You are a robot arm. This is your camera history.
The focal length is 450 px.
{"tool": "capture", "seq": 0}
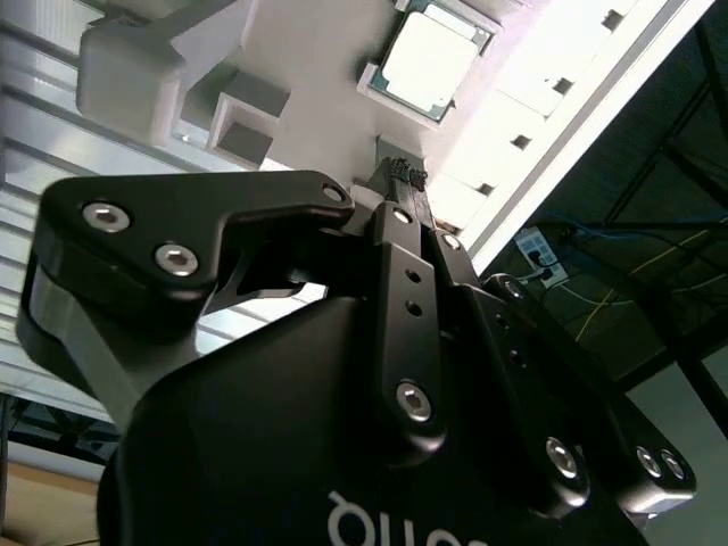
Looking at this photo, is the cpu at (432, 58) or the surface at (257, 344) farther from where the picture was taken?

the cpu at (432, 58)

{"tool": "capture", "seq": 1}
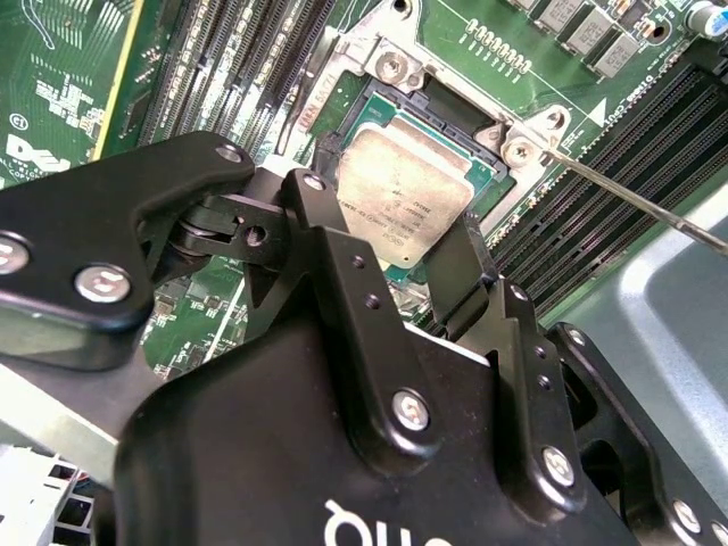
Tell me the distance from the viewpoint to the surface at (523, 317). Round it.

11 cm

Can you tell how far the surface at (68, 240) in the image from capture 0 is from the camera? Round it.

7 cm

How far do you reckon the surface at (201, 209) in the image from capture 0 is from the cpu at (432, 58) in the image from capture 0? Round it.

20 cm

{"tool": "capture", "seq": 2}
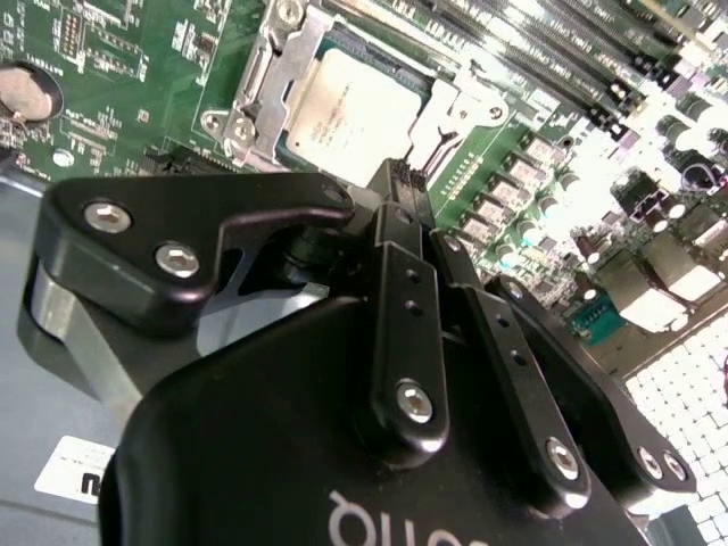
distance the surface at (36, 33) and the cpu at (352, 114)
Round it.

12 cm

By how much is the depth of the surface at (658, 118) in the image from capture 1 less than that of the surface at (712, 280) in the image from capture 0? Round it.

123 cm

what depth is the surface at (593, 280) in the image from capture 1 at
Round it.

17 cm

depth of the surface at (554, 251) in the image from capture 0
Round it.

135 cm

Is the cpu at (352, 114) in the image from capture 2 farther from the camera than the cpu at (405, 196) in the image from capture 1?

yes

